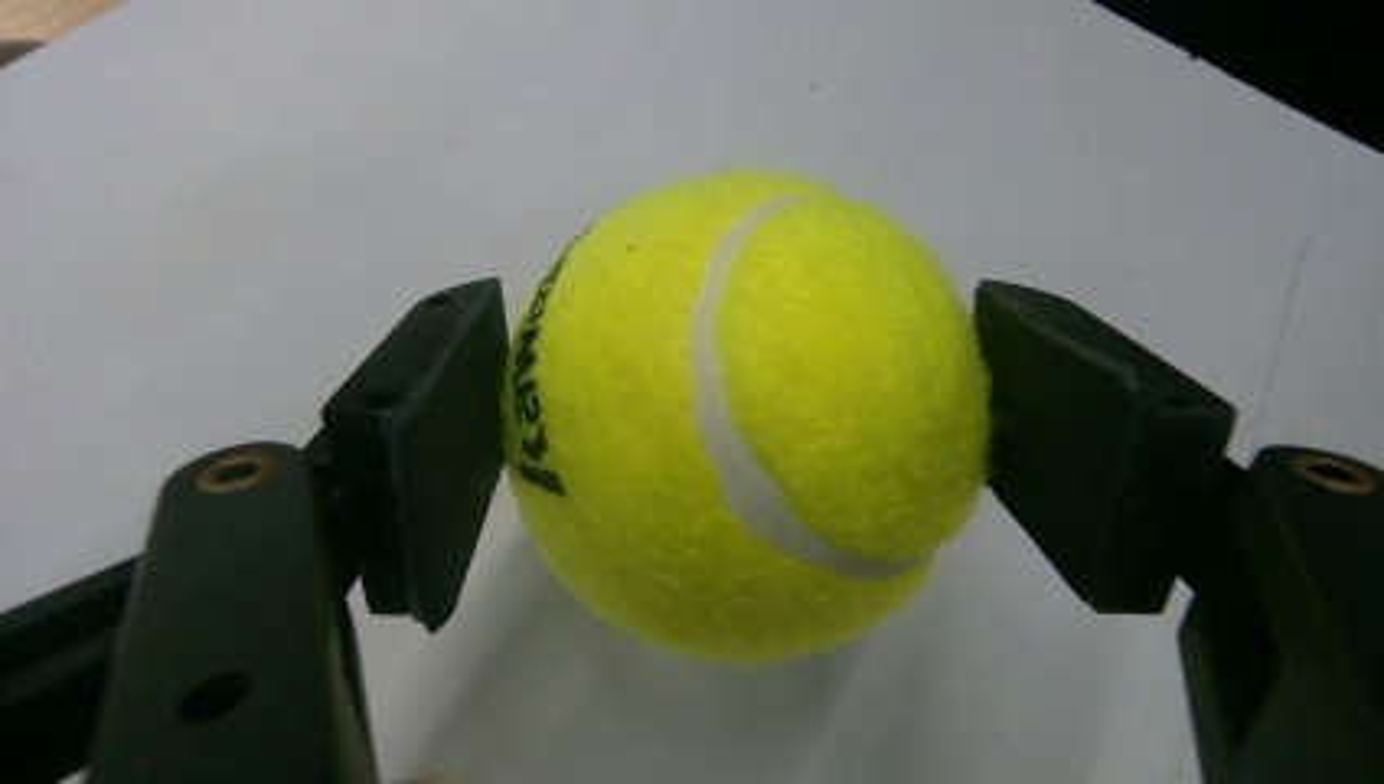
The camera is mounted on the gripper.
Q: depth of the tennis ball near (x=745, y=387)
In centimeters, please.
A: Somewhere near 8.1 centimeters.
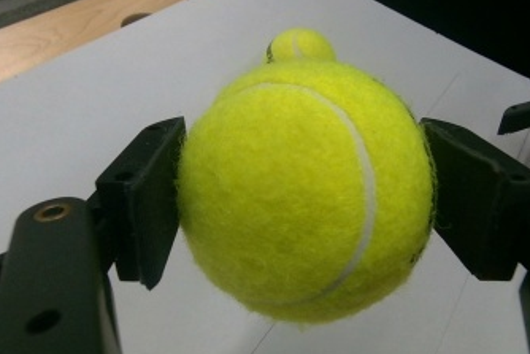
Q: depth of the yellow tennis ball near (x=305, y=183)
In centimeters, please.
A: Somewhere near 7.6 centimeters.
